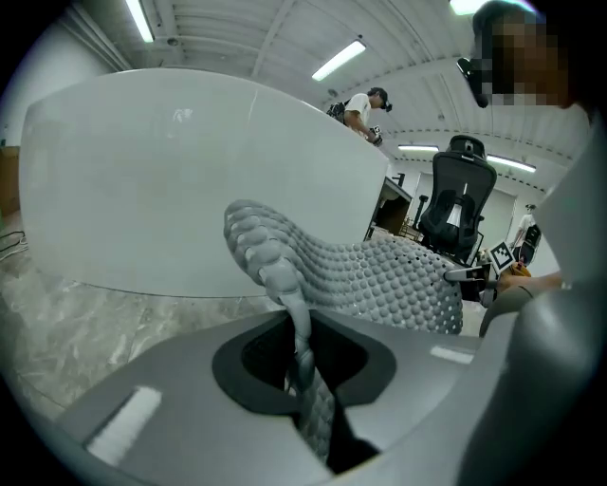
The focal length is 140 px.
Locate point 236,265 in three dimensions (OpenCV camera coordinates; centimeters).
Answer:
(-17.7, 6.8, 37.4)

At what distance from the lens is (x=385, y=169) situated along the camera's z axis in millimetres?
481

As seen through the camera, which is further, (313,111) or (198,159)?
(313,111)

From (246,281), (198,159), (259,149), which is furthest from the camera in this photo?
(246,281)

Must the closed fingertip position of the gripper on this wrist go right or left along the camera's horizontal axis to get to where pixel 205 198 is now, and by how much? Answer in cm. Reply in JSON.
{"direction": "left", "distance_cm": 22.0}

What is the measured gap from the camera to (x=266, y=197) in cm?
33.9

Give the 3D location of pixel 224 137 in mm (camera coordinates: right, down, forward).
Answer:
(-162, -220, 243)

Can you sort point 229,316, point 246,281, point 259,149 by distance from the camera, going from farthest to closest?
point 246,281 > point 229,316 > point 259,149

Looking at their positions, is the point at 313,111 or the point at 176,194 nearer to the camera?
the point at 176,194

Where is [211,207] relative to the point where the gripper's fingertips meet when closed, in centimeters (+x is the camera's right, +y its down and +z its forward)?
(-21.0, -13.0, 18.2)

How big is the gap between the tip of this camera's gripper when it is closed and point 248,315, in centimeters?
33.6

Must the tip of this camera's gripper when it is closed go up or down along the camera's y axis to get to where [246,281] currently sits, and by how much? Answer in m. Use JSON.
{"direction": "down", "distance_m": 0.069}

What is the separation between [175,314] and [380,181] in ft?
2.60

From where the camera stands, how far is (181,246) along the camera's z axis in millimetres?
290

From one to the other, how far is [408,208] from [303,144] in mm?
2016

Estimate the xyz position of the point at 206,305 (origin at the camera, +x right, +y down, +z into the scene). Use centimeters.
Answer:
(-26.8, 18.3, 34.4)

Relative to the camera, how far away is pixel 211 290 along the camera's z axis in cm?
36.7

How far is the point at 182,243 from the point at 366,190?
23.02 inches

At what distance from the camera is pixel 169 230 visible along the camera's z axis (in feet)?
0.86

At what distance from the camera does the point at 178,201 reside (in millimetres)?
253

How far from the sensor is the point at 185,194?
0.25 metres

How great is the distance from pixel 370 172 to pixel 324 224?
10.04 inches

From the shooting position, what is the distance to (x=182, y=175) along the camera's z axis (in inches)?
9.31

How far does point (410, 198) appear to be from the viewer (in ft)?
5.34

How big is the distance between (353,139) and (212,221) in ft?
1.50

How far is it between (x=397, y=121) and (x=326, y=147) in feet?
14.31

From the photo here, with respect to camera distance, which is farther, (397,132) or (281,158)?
(397,132)
